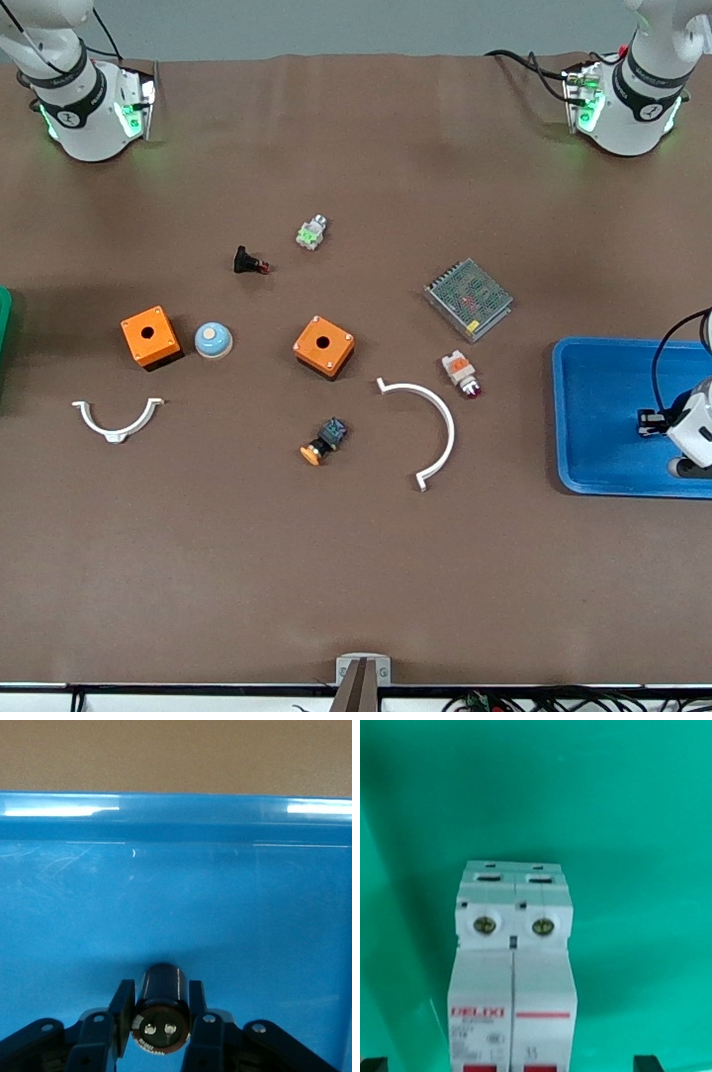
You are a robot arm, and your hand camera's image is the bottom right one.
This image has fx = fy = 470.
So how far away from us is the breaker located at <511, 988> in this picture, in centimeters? 13.6
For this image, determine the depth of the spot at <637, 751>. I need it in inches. 6.5
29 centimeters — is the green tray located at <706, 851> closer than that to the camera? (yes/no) yes
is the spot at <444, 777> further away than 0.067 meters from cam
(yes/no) yes
